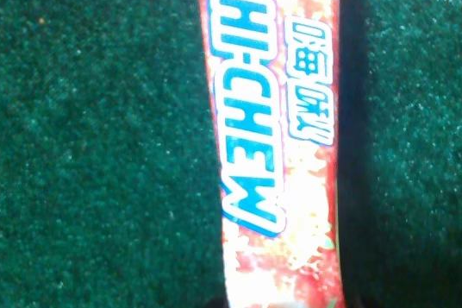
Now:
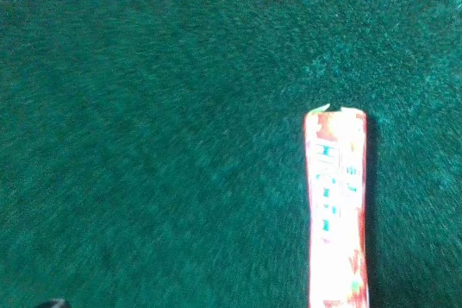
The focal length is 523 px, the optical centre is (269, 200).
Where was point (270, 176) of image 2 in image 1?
[148, 117]
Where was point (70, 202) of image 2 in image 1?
out of view
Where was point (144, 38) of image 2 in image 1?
out of view
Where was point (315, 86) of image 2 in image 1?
out of view
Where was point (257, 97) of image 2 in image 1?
out of view
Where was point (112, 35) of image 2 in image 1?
out of view
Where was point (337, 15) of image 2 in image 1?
out of view
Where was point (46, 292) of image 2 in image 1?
out of view
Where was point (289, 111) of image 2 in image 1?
out of view
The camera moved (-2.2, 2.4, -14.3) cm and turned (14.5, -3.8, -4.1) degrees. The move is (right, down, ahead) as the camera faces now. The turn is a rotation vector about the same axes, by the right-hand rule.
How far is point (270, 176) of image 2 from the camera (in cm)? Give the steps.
In image 1: (148, 117)
Lens distortion: small
Without the rotation = (148, 117) rotated by (-14.5, 3.8, 4.1) degrees = (187, 243)
Shift in x = 187 - 270 = -83 px
Pixels from centre = 187 - 269 = -82 px
Depth = (focal length * move right - pixels from centre * move ahead) / shift = (523 * (-2.2) - (-82) * (-14.3)) / (-83) = (-1150.6 - 1172.6) / (-83) = -2323.2 / (-83) = 28.0 cm
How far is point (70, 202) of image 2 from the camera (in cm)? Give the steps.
In image 1: out of view, so can't triangulate
Estimated depth ~ 29.8 cm
